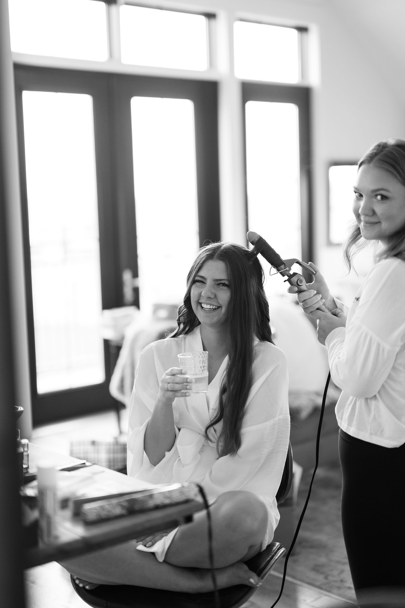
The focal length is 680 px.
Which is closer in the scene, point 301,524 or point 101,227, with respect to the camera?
point 301,524

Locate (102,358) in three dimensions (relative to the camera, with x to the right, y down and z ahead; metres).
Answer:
(-0.70, 0.38, 4.73)

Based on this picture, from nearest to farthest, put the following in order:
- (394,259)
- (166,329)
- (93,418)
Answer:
(394,259)
(166,329)
(93,418)

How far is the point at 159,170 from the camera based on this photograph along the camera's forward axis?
4869 millimetres

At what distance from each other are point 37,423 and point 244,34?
3.24 meters

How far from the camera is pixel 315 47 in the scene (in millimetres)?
5392

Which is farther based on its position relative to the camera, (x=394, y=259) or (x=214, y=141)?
(x=214, y=141)

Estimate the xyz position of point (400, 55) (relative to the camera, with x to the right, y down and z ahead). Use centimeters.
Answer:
(160, -200, 544)

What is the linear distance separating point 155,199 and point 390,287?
3.56 meters

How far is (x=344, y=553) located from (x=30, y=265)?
8.78 feet

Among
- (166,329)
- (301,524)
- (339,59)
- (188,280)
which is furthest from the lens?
(339,59)

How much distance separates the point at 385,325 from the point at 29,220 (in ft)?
10.8

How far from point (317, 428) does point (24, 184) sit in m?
2.44

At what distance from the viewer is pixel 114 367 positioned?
4714mm

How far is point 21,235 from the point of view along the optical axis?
4.19m

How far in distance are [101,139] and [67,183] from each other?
392 millimetres

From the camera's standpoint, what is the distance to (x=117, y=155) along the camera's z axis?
460cm

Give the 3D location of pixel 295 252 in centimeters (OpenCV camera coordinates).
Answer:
(79, -43, 571)

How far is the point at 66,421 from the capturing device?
452cm

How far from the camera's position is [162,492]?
1.26 meters

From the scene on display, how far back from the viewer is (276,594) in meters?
2.29

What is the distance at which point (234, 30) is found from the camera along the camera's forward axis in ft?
16.7

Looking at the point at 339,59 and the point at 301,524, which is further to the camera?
the point at 339,59
